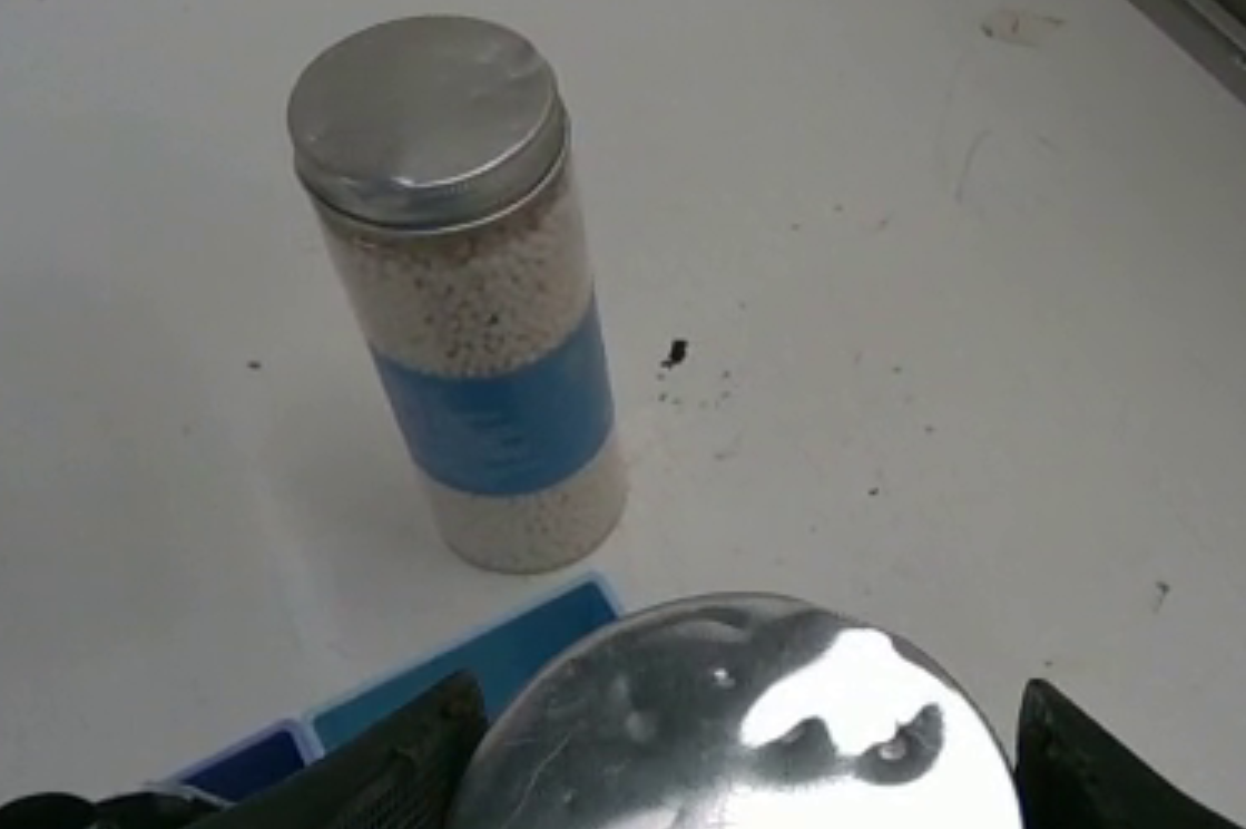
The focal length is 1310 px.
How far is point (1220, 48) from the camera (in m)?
0.532
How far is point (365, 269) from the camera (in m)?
0.288
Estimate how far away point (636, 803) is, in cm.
12.4
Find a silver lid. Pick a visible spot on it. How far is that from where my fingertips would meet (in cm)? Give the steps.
Where the fingertips would meet: pixel (750, 710), depth ~ 14.9 cm
Silver lid: pixel (429, 118), depth ~ 27.4 cm
Forward = object depth - fingertip depth = 27.4 - 14.9 = 12.5 cm
Right of the fingertips ~ -7.3 cm
Down from the fingertips ~ -11.0 cm
Straight-line distance = sqrt(forward**2 + right**2 + down**2) = sqrt(12.5**2 + (-7.3)**2 + (-11.0)**2) = 18.2 cm
